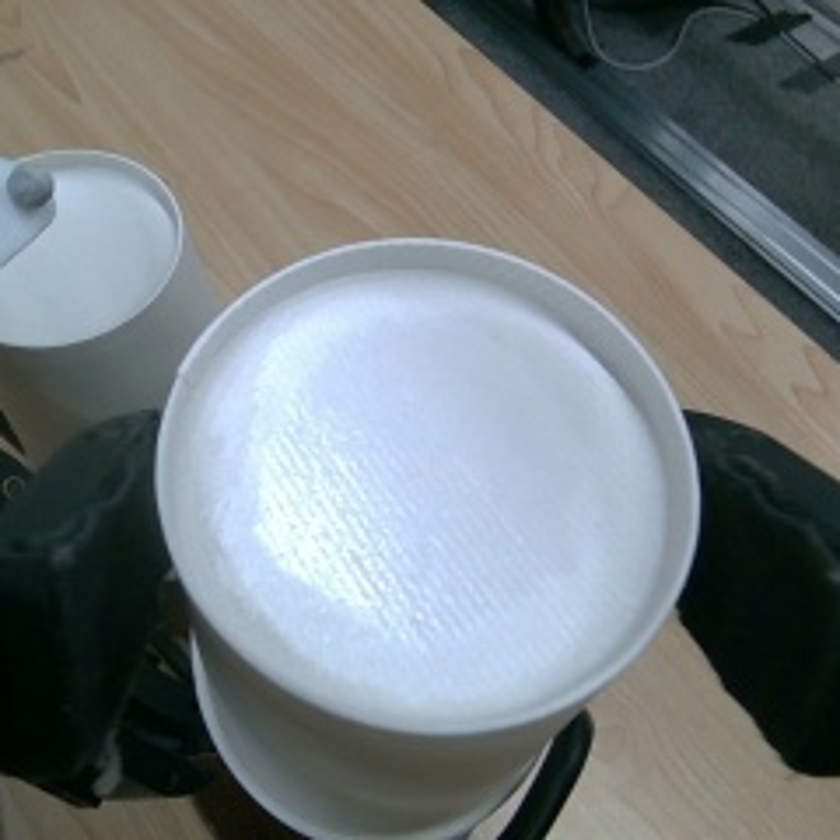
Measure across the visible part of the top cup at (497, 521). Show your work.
Physical size ≈ 5.5 cm
Opposite edges: (186, 585), (693, 481)
Apparent size = √((693 − 186)² + (585 − 481)²) = 518 px
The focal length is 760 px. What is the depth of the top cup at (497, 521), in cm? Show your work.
Depth = focal length × physical size ÷ apparent size = 760 × 5.5 ÷ 518 = 8.1 cm
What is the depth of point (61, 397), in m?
0.17
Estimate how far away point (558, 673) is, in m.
0.07
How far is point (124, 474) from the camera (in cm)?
8.1
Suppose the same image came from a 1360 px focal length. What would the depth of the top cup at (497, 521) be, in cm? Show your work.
Depth = focal length × physical size ÷ apparent size = 1360 × 5.5 ÷ 518 = 14.4 cm
